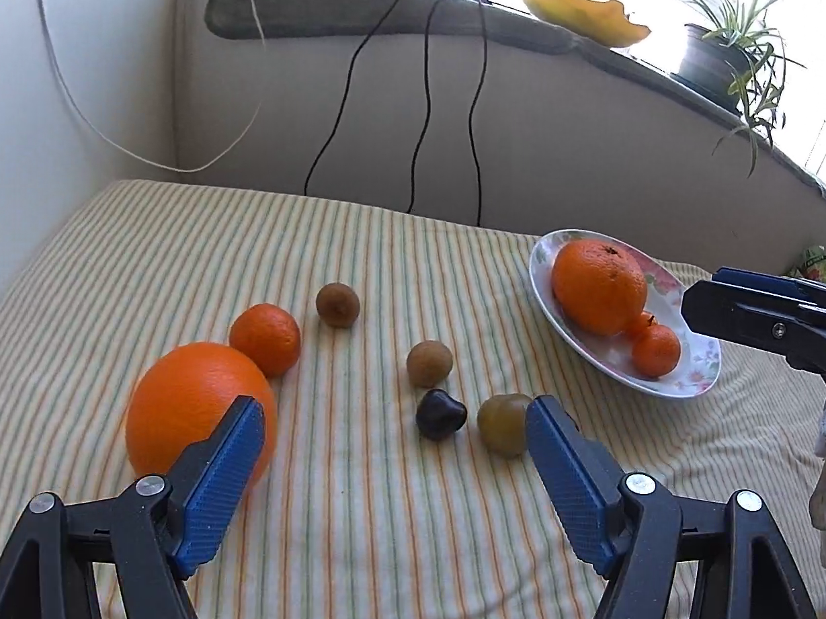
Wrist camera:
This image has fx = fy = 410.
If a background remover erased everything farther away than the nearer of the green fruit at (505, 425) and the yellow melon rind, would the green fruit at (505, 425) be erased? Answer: no
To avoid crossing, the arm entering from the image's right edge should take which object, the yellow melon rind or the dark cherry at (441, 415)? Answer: the yellow melon rind
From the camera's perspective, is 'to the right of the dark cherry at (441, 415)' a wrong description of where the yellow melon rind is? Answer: no
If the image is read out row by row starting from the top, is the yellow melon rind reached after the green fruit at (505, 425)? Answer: no
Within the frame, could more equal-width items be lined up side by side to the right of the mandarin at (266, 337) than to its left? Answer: yes
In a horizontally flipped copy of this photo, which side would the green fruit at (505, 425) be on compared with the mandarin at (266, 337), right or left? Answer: left
